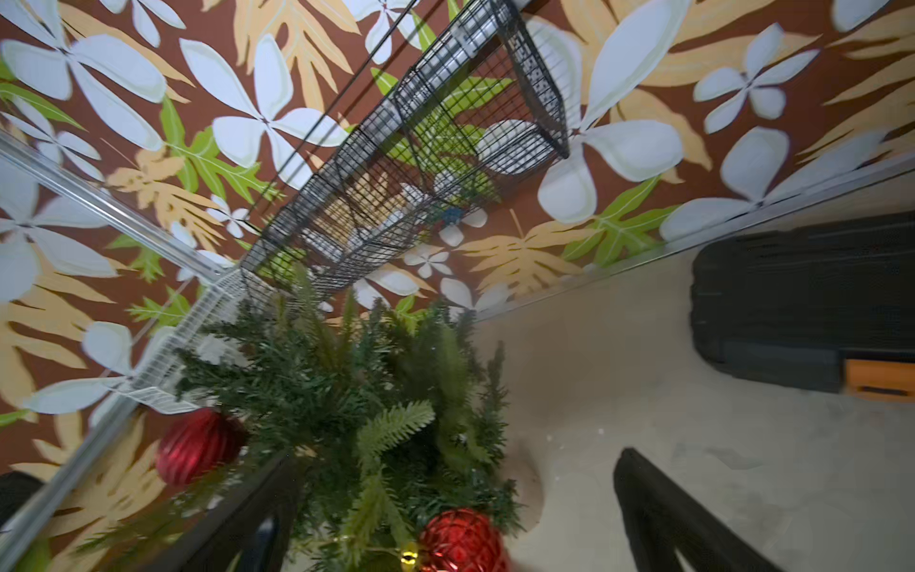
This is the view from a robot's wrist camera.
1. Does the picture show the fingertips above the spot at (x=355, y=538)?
yes
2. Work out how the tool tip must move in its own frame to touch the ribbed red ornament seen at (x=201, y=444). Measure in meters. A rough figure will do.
0.19 left, then 0.12 down, then 0.10 forward
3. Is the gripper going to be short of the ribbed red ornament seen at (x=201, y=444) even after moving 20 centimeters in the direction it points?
no
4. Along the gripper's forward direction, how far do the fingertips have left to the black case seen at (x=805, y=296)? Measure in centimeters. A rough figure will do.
19
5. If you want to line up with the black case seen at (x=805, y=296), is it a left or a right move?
right
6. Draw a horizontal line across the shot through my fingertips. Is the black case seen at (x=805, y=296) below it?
no
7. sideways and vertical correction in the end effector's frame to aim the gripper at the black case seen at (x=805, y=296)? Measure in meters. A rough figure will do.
0.31 right, then 0.05 down
